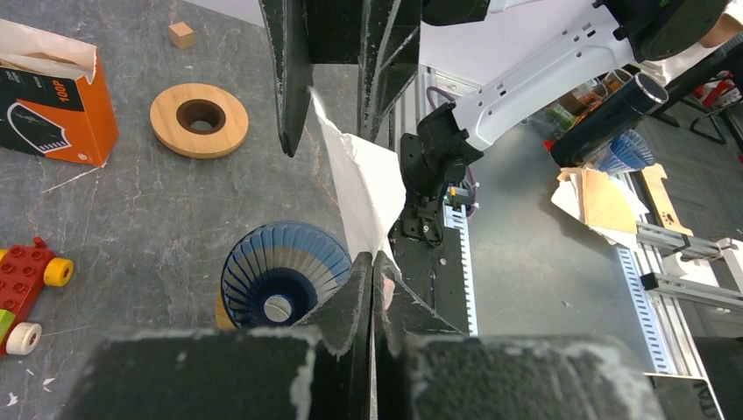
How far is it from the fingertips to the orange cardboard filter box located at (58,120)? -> 41.3 centimeters
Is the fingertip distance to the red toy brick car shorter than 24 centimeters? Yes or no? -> no
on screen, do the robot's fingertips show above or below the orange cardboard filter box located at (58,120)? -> below
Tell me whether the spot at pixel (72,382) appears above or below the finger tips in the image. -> below
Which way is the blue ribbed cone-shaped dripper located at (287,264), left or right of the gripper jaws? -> left
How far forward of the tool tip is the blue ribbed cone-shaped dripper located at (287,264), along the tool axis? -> 8.5 centimeters
